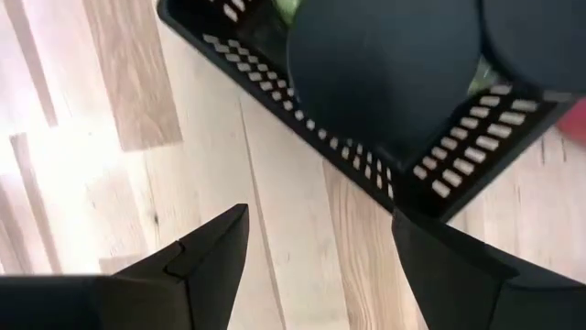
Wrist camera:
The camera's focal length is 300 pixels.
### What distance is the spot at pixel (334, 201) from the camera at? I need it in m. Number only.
0.185

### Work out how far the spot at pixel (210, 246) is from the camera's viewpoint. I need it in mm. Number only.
72

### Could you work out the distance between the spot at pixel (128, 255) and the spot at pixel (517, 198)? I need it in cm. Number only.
25.7

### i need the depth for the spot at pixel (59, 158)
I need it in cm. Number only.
21.2

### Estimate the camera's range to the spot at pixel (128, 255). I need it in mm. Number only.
216

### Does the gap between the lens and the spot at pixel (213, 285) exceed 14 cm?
No

